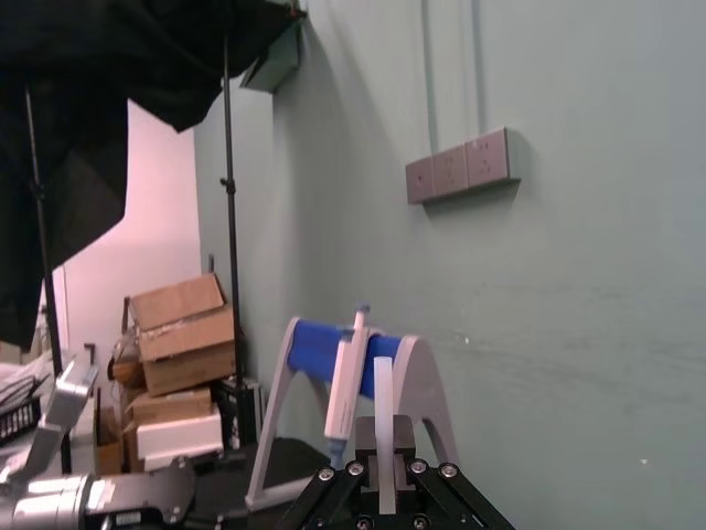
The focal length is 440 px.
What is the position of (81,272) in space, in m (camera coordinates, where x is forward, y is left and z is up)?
(2.350, 1.506, -0.001)

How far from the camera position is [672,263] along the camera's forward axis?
0.56m

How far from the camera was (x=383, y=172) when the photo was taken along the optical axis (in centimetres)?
106.1

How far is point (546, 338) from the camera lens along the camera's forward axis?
0.72 meters

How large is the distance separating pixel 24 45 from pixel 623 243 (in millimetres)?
1254

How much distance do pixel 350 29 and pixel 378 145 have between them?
354mm

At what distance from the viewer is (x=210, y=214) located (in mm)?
2414

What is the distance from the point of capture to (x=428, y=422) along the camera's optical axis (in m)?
0.44

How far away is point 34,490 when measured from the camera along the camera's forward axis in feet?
1.31

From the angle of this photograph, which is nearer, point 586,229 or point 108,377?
point 586,229

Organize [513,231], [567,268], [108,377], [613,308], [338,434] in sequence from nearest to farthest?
[338,434]
[613,308]
[567,268]
[513,231]
[108,377]

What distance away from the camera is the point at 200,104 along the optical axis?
1239 mm

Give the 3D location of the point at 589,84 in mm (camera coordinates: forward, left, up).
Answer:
(642, -346, 280)

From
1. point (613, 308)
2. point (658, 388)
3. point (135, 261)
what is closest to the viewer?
point (658, 388)

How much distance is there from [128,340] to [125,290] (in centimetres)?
81.4

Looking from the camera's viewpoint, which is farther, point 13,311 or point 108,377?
point 108,377

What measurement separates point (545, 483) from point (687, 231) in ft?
1.50

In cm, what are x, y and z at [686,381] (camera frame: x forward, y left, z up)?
(55.4, -42.4, -14.1)

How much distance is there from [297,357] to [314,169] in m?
0.85

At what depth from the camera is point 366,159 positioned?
3.665ft

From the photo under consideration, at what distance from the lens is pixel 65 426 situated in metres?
0.37

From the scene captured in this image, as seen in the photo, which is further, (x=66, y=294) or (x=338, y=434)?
(x=66, y=294)

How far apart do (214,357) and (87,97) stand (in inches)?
42.28
